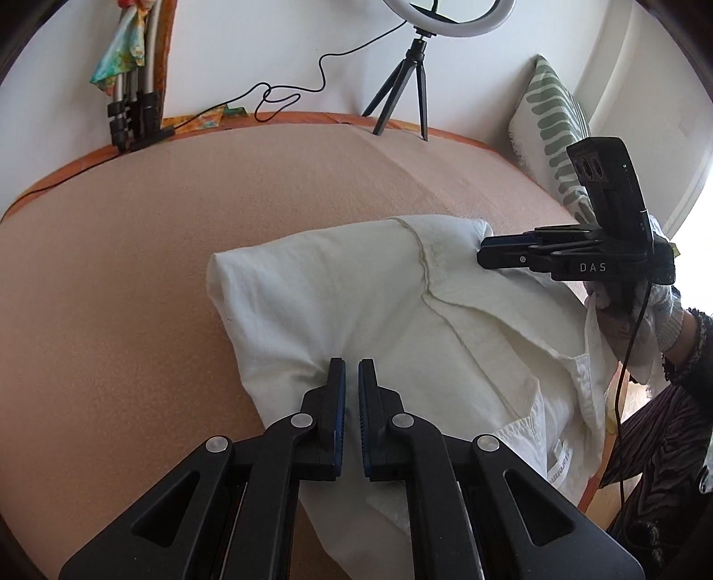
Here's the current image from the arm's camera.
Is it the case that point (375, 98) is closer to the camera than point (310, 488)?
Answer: No.
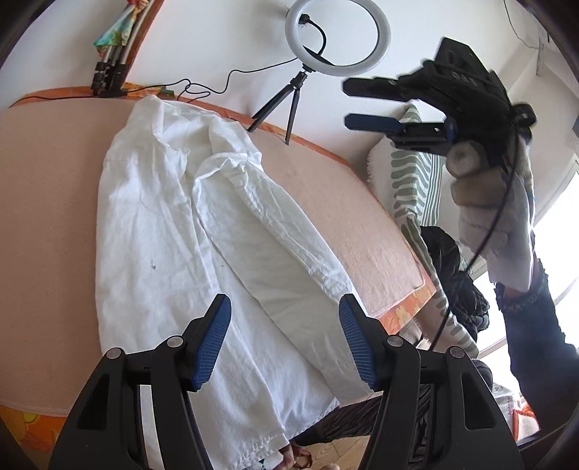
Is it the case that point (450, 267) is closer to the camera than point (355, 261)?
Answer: No.
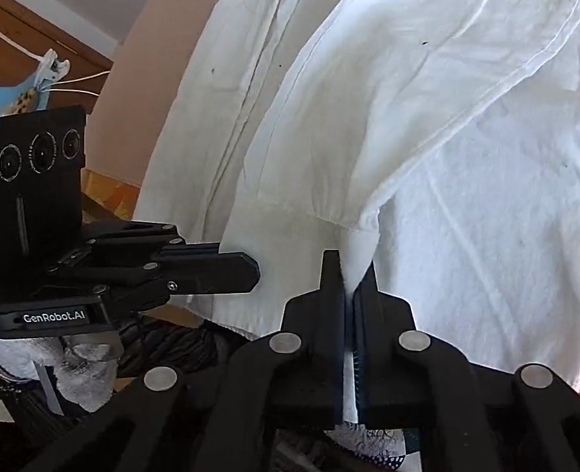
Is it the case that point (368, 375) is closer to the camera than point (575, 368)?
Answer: Yes.
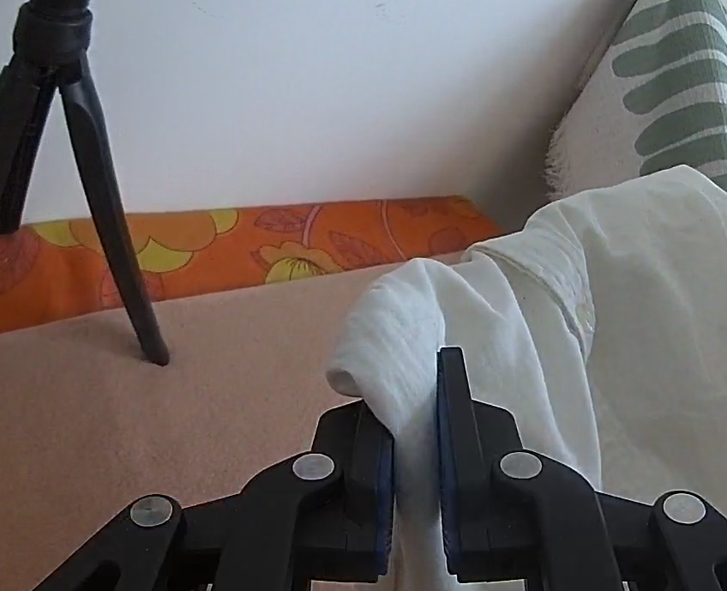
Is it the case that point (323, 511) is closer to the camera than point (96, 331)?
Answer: Yes.
